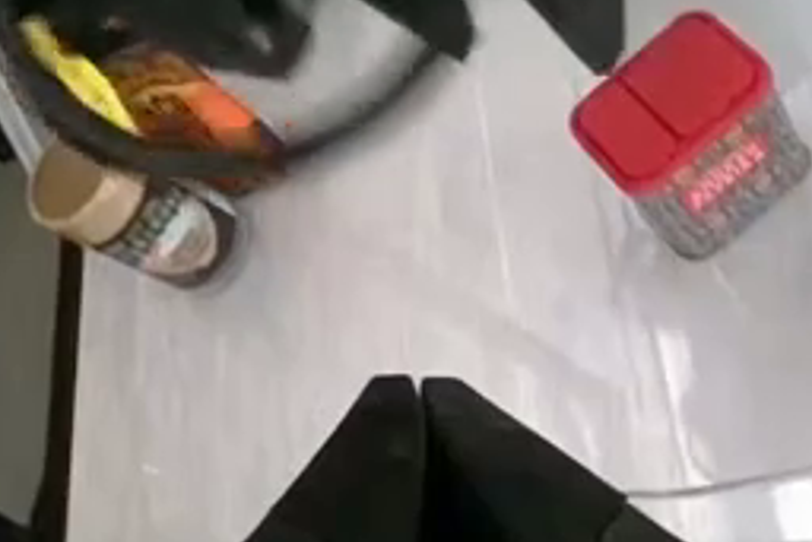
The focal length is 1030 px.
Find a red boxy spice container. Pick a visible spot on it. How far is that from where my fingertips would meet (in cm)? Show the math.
Where the fingertips would meet: pixel (422, 419), depth: about 10.9 cm
Red boxy spice container: pixel (686, 131), depth: about 36.3 cm
Ahead = object depth - fingertip depth = 36.3 - 10.9 = 25.4 cm
Right of the fingertips: about 11.8 cm
Down from the fingertips: about -5.8 cm
Distance = sqrt(ahead^2 + right^2 + down^2) = sqrt(25.4^2 + 11.8^2 + (-5.8)^2) = 28.6 cm
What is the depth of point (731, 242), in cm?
42.7
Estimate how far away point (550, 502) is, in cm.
7.5
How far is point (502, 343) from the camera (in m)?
0.469
